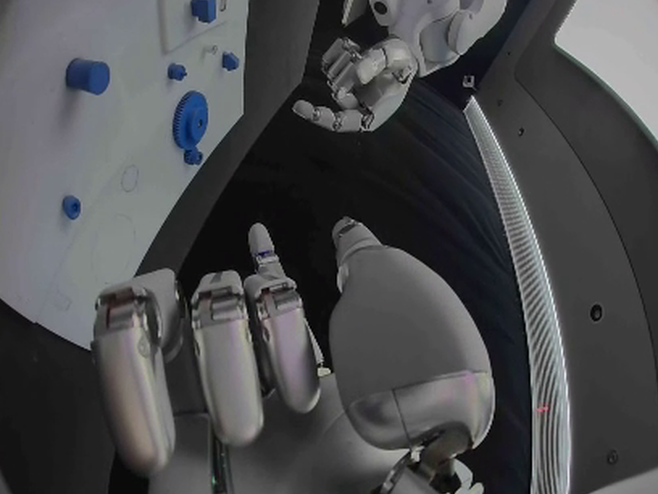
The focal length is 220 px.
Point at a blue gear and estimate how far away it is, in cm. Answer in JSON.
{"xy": [191, 120], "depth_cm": 21.2}
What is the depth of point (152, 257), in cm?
23.9
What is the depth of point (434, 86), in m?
2.59
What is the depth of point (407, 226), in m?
1.06
